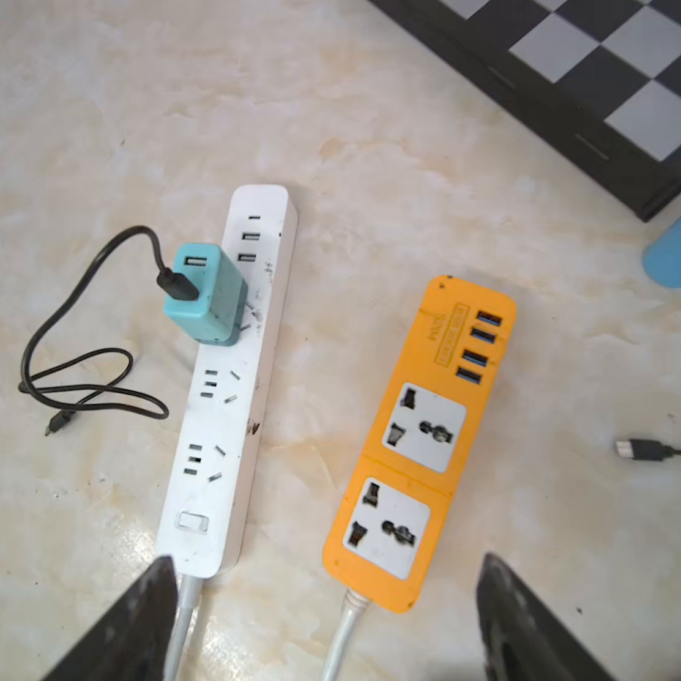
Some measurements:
**Question:** how far should the hand go to the side and up or down to be in front of the black plug at pixel (174, 281)
A: right by 0.07 m, down by 0.03 m
B: left by 0.07 m, up by 0.03 m
C: left by 0.07 m, down by 0.03 m
D: right by 0.07 m, up by 0.03 m
**Answer:** B

**Question:** how far should the hand go to the side and up or down to be in front of the teal charger at pixel (206, 317)
A: left by 0.06 m, up by 0.01 m
B: right by 0.06 m, up by 0.01 m
**Answer:** A

**Question:** How far ahead of the fingertips, along the gripper's axis, is the black plug at pixel (174, 281)?
A: 0.06 m
B: 0.13 m
**Answer:** B

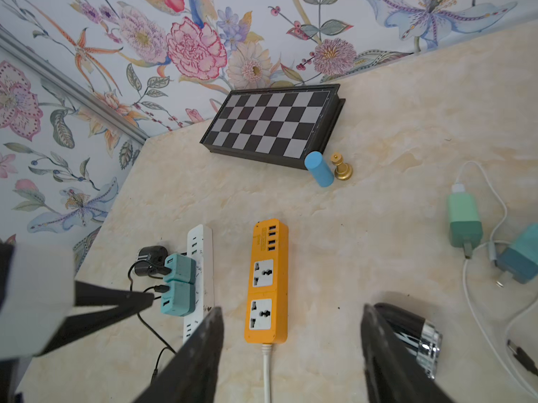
**Question:** How far ahead of the fingertips, along the gripper's axis, is the white power strip?
A: 0.28 m
B: 0.13 m
**Answer:** A

